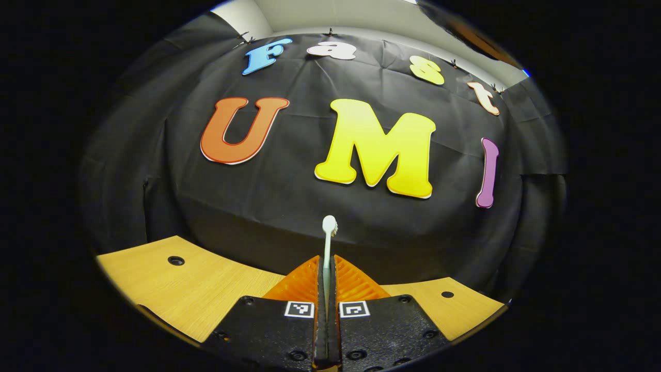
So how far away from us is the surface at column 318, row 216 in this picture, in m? The estimated depth of the surface at column 318, row 216 from the camera is 0.379 m.
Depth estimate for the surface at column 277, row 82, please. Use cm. Looking through the camera, the surface at column 277, row 82 is about 45.9 cm away.
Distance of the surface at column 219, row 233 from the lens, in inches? Relative to the camera, the surface at column 219, row 233 sits at a depth of 13.9 in.
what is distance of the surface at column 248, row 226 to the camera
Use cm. The depth of the surface at column 248, row 226 is 36.1 cm.
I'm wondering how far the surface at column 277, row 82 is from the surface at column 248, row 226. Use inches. The surface at column 248, row 226 and the surface at column 277, row 82 sit about 21.8 in from each other.
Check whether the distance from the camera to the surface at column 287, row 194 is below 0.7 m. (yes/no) yes
